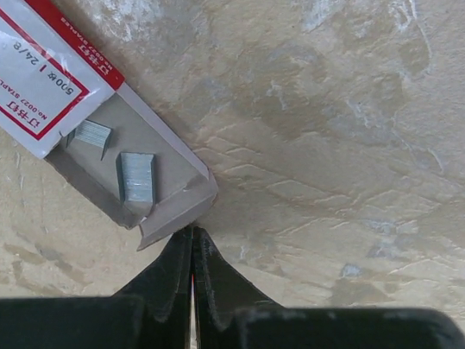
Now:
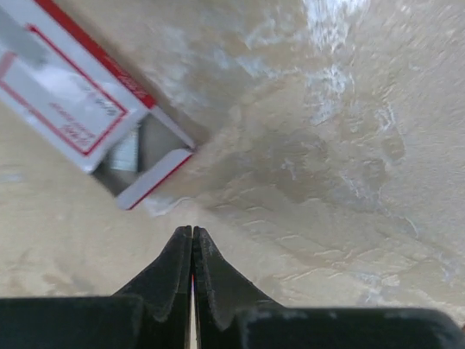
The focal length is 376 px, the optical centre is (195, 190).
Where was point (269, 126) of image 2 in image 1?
[247, 38]
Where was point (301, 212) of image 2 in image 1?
[295, 150]
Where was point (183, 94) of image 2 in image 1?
[128, 2]
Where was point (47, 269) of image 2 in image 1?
[6, 238]
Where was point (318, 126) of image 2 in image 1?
[312, 33]
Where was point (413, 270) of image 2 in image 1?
[435, 214]
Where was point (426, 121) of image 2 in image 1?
[461, 13]
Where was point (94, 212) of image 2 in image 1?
[45, 168]
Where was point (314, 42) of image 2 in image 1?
out of view
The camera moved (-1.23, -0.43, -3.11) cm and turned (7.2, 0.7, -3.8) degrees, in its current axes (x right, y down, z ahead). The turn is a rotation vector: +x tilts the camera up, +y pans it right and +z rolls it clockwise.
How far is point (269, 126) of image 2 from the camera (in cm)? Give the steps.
Match in image 1: (247, 38)
Lens distortion: small
Without the rotation = (247, 38) rotated by (-7.2, -0.7, 3.8) degrees = (248, 94)
Parallax in y = 94 - 126 = -32 px
Pixels from centre = 94 - 190 = -96 px
Depth = (focal length × move down - pixels from centre × move ahead) / parallax = (376 × (-0.43) - (-96) × (-3.11)) / (-32) = (-161.68 - 298.56) / (-32) = -460.24 / (-32) = 14.4 cm
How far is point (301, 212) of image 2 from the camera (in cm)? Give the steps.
Match in image 1: (295, 150)
Lens distortion: small
Without the rotation = (295, 150) rotated by (-7.2, -0.7, 3.8) degrees = (291, 204)
Parallax in x = 291 - 301 = -10 px
Pixels from centre = 291 - 195 = 96 px
Depth = (focal length × move right - pixels from centre × move ahead) / parallax = (376 × (-1.23) - 96 × (-3.11)) / (-10) = (-462.48 - (-298.56)) / (-10) = -163.92 / (-10) = 16.4 cm
